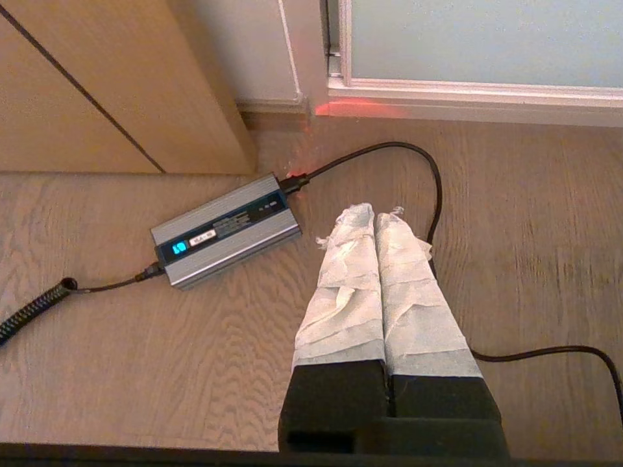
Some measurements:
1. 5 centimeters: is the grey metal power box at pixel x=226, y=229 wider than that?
yep
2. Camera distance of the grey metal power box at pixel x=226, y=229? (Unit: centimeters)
67.9
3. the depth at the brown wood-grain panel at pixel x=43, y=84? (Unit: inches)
20.0
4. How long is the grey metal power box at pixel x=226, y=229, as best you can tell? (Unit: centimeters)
22.8
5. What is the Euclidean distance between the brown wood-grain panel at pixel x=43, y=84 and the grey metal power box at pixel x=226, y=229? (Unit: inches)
12.0
